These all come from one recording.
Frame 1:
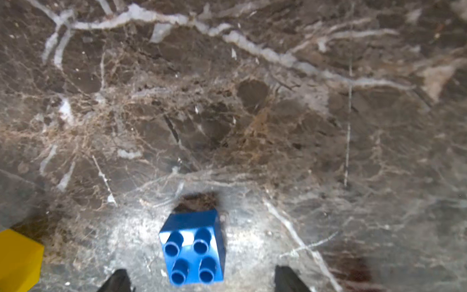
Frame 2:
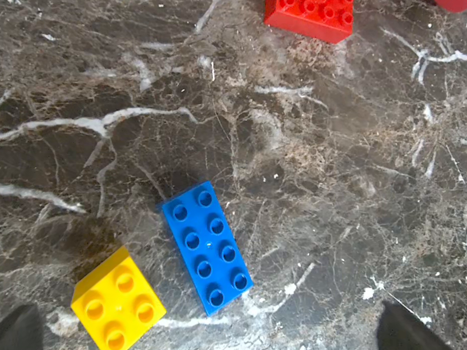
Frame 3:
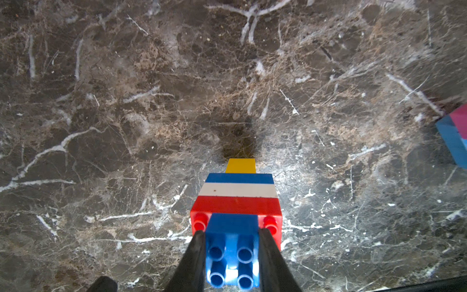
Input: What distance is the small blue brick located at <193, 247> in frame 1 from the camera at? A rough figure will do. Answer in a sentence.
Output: I'd say 5 inches.
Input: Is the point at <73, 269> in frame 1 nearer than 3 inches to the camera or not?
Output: No
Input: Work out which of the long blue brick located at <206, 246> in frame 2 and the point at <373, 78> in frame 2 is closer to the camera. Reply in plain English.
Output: The long blue brick located at <206, 246> in frame 2, by the look of it.
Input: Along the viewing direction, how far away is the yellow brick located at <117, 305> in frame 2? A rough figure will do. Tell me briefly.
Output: Approximately 6 inches.
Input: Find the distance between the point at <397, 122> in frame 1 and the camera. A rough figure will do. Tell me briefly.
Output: About 5 inches from the camera.
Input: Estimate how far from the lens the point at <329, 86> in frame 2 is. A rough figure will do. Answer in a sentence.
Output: That's 10 inches.
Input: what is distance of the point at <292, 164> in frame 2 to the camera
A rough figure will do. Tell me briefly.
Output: 10 inches.
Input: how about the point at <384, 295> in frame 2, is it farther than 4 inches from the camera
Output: Yes
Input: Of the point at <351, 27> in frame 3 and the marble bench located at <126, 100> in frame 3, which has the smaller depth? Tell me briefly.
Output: the point at <351, 27> in frame 3
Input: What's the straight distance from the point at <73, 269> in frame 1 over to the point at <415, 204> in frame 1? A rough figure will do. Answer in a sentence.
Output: I'd say 9 inches.
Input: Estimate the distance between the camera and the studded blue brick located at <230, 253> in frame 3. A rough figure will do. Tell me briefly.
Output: 4 inches or so.
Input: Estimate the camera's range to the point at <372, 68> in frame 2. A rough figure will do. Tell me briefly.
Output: Close to 11 inches.
